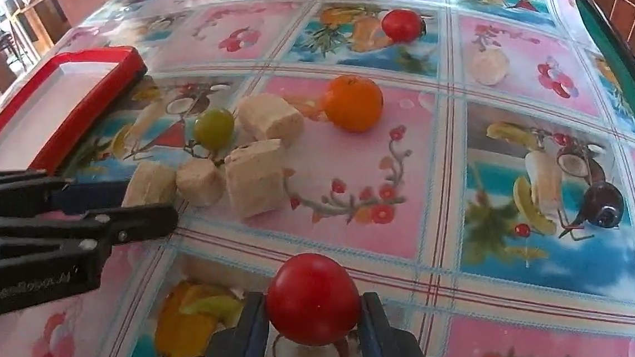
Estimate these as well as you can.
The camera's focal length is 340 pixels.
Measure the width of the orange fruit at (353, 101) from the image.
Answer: 3.5 cm
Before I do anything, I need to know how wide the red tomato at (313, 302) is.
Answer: 3.2 cm
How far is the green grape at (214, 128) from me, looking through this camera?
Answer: 19.7 cm
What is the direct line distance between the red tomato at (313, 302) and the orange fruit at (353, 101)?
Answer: 12.3 cm
